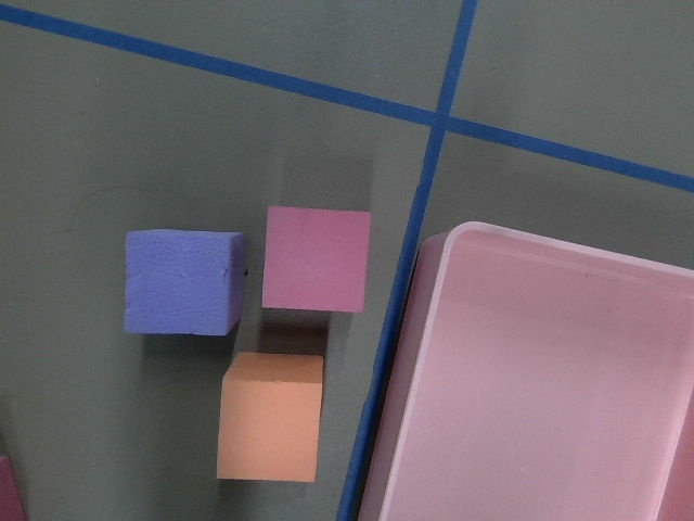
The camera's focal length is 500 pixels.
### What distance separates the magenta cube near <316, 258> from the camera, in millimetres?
292 millimetres

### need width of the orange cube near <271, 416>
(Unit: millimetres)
59 millimetres

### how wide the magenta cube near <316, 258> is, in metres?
0.060 metres

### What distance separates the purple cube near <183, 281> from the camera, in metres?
0.288 metres

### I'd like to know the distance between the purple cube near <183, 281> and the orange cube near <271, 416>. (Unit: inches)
3.7 inches

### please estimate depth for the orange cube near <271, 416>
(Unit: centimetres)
29.8 centimetres

